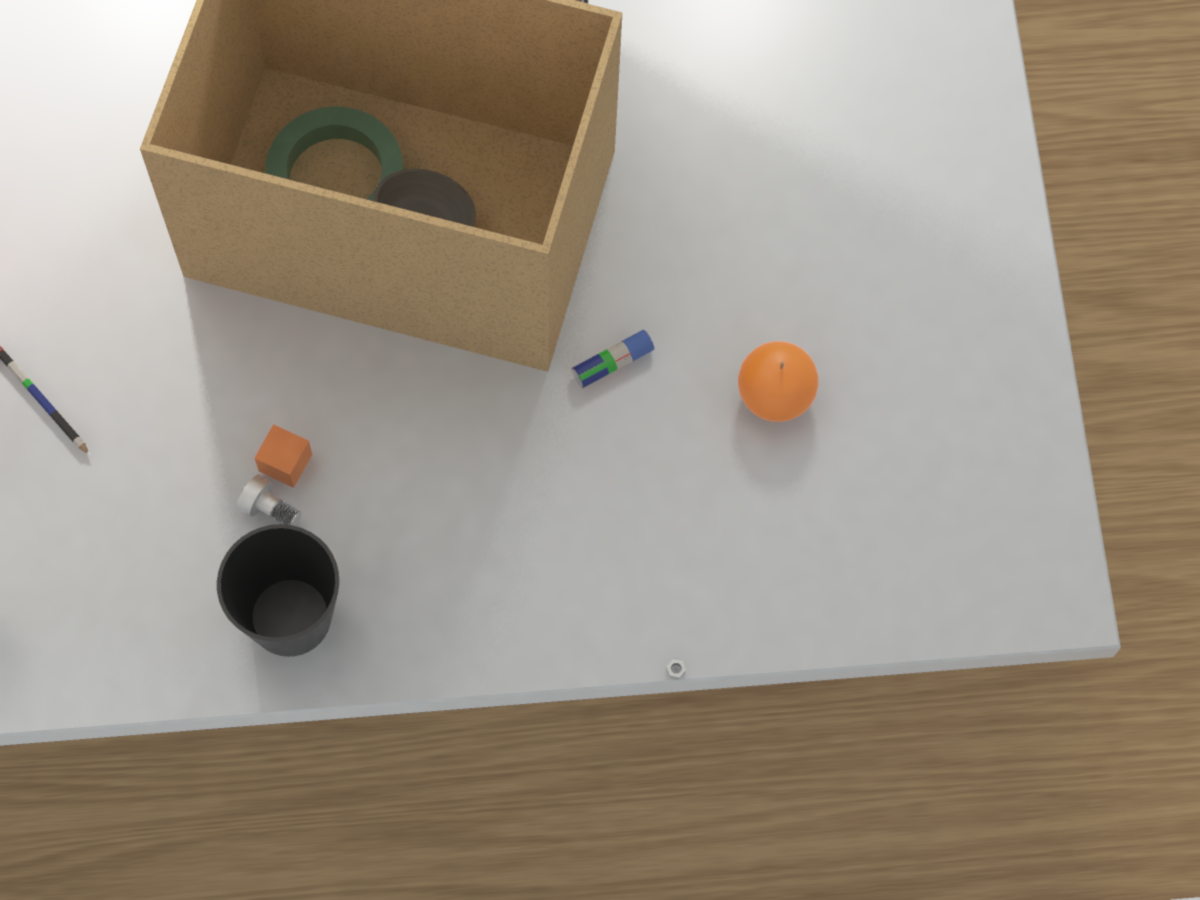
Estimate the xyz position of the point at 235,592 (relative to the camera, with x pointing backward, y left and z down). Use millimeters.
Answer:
(-1780, 267, 104)

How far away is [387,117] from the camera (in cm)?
197.2

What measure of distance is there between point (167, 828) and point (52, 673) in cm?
62.4

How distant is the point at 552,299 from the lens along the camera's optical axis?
179.7 centimetres

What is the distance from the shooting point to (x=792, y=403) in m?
1.85

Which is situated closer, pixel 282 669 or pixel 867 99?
pixel 282 669

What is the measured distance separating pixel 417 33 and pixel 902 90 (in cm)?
41.0

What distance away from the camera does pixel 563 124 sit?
1.94 metres

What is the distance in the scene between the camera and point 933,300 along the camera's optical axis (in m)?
1.93

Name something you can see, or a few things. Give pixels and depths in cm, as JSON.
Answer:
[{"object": "cup", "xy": [280, 588], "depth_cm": 183.2}, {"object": "block", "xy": [283, 455], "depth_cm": 184.1}]

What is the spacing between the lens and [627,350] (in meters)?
1.89

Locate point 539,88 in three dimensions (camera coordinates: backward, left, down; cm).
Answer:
(-189.2, 4.7, -28.2)

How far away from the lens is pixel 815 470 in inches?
73.93

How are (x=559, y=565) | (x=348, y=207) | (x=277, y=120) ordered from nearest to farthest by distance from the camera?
(x=348, y=207), (x=559, y=565), (x=277, y=120)

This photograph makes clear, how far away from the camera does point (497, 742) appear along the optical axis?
7.991 ft

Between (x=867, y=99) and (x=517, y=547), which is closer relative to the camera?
(x=517, y=547)

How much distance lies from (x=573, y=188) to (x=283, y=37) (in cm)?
32.8

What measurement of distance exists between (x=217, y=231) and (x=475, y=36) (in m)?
0.24
